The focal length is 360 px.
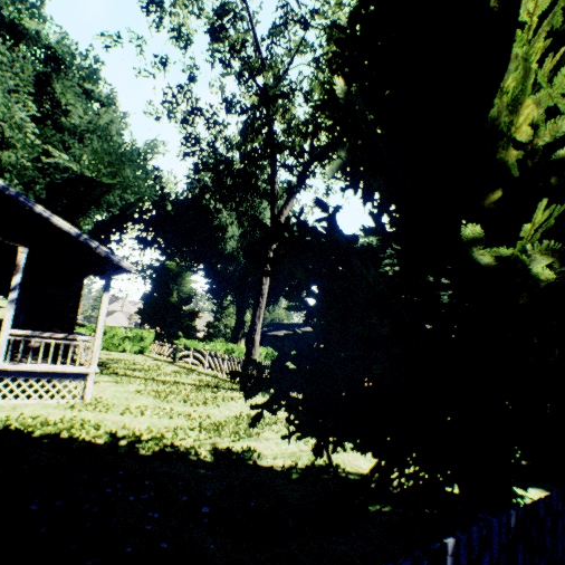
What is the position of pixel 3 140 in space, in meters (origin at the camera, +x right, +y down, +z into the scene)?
(-16.76, -8.51, 20.52)

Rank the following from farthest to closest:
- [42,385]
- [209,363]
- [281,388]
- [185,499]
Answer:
[209,363] → [42,385] → [185,499] → [281,388]

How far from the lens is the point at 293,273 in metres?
4.98

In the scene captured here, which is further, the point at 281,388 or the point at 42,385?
the point at 42,385

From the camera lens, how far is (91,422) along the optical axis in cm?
888

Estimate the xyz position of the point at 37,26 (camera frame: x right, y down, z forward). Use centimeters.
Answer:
(-1901, -1976, 2669)

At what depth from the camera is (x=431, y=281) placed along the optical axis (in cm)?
5391

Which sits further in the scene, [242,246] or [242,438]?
[242,246]

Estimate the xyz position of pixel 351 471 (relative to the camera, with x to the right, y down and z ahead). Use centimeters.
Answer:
(146, 413, 784)

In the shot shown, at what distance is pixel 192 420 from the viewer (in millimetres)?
10478

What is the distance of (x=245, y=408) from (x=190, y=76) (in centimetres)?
1369

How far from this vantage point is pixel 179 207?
4766cm

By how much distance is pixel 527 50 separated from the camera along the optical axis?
110 inches

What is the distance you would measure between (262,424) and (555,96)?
10204mm

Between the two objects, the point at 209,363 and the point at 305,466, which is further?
the point at 209,363

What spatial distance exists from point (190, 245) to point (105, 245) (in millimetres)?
13285

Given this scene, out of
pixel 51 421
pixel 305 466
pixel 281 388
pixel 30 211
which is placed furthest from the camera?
pixel 30 211

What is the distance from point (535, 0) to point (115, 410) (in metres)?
11.9

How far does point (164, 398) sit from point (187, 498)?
26.9 feet

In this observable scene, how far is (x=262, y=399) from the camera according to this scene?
52.2 feet

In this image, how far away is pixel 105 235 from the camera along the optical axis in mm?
46177

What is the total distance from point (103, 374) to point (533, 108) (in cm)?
1880

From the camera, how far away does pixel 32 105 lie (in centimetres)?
2888
